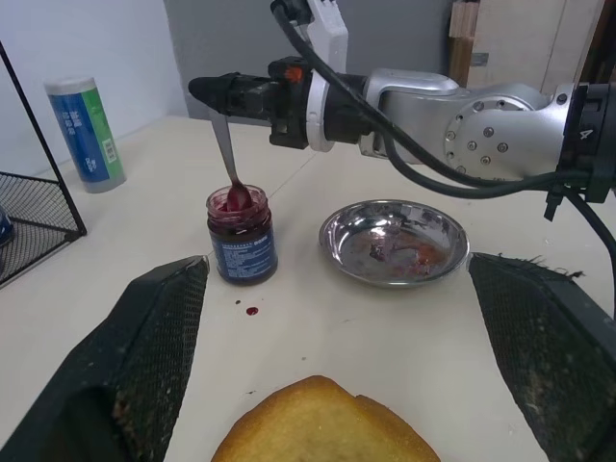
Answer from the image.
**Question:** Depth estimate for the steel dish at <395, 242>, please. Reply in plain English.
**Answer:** It's about 38.8 centimetres away.

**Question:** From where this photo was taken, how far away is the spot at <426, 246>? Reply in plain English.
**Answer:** Depth: 37.7 centimetres.

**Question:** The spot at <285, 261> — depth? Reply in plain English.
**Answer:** Roughly 37.7 centimetres from the viewpoint.

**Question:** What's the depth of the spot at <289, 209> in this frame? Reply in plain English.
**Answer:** Around 45.9 centimetres.

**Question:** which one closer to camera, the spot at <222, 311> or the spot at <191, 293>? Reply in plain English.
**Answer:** Pretty sure it's the spot at <191, 293>.

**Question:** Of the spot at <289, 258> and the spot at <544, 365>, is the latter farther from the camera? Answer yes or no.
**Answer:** No

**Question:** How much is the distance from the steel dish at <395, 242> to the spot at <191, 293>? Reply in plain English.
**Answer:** Around 32.3 centimetres, point to point.

